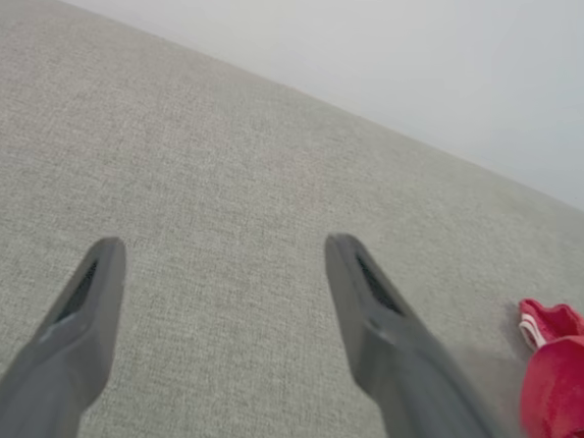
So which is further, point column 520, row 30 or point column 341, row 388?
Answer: Point column 520, row 30.
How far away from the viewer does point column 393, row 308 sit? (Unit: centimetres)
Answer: 8.8 cm.
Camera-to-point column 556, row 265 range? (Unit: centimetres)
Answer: 39.5 cm.
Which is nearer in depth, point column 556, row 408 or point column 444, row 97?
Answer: Point column 556, row 408.
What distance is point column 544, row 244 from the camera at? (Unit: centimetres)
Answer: 41.2 cm.
